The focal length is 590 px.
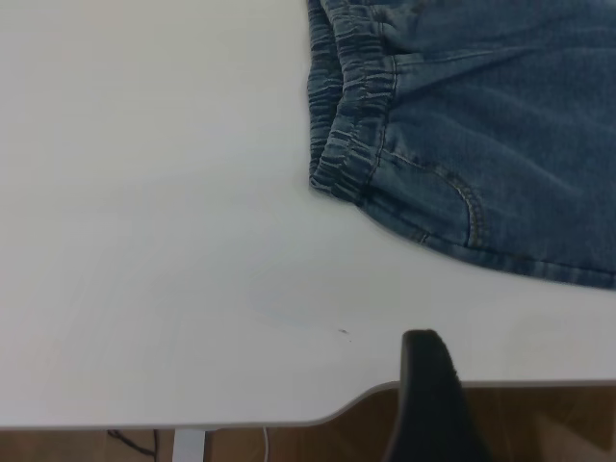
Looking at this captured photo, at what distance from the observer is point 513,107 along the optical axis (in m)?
0.47

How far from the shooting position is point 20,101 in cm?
51.9

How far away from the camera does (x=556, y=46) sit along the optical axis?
1.608 feet

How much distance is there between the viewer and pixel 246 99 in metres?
0.51

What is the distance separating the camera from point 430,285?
424 mm

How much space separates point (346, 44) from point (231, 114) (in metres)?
0.11

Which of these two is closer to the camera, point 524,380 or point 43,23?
point 524,380

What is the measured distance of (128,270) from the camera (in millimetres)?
435

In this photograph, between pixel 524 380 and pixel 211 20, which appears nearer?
pixel 524 380

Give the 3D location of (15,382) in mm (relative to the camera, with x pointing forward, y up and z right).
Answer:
(393, -96, -197)

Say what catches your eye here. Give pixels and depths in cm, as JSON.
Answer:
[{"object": "waistband", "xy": [346, 115], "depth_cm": 46.7}]

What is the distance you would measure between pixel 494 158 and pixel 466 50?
0.10 m

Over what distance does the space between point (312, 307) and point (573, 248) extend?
7.62 inches

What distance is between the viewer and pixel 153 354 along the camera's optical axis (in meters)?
0.40

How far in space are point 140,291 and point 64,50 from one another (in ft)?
0.85

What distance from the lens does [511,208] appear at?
1.446 ft

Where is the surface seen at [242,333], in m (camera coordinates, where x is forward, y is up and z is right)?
(0.407, -0.066, -0.050)
